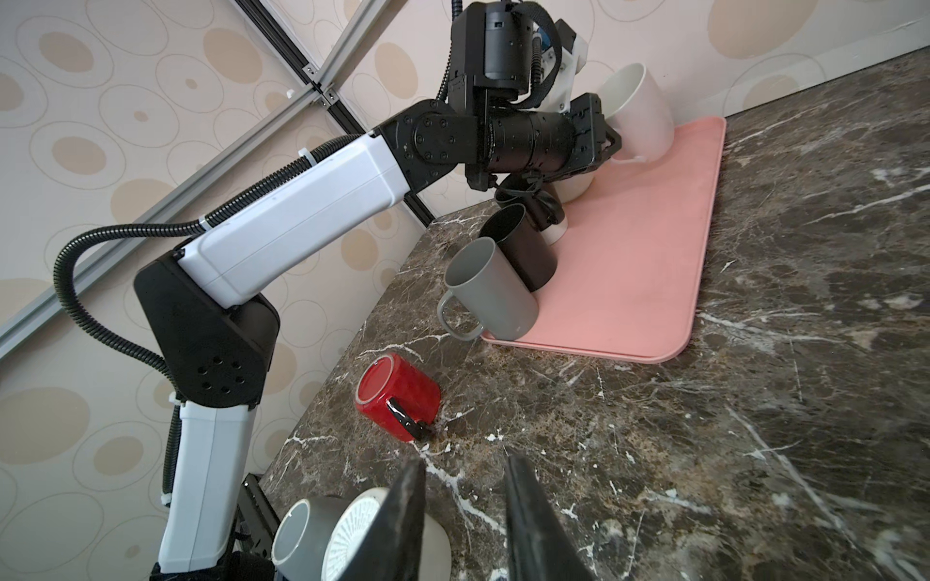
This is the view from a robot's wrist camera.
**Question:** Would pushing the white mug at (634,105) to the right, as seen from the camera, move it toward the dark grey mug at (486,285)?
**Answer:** No.

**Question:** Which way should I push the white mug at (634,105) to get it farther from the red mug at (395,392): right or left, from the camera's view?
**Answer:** Right.

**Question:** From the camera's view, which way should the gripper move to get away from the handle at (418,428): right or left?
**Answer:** Right.

